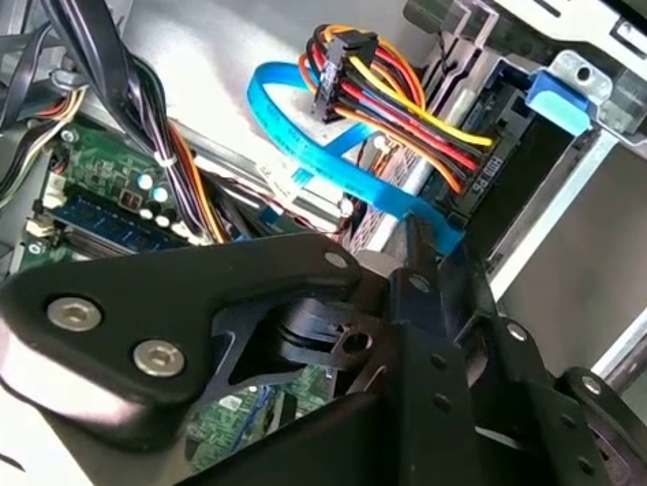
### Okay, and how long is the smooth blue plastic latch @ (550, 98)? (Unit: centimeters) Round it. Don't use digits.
Two centimetres.

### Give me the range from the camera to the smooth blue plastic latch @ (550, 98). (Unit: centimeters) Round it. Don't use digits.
Fourteen centimetres.

